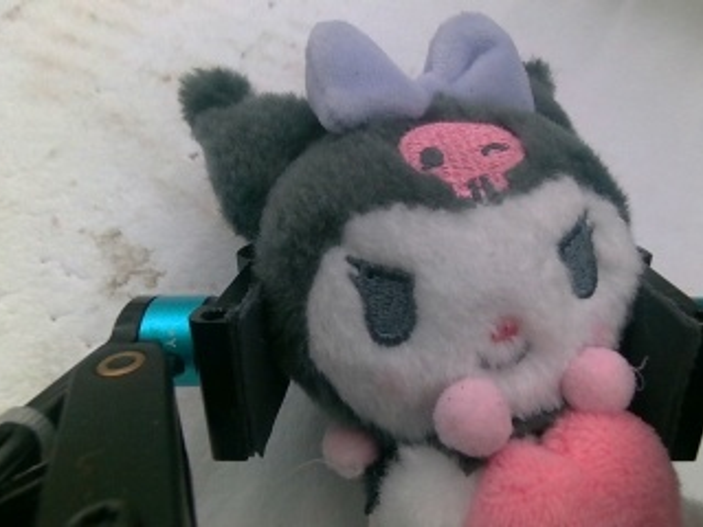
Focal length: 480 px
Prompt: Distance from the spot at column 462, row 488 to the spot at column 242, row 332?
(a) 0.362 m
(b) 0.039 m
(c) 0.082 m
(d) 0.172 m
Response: (b)

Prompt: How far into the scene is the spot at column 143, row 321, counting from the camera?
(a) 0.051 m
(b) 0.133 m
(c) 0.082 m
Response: (c)

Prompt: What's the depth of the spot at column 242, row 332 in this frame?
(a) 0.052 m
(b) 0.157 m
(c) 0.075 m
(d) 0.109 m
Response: (c)

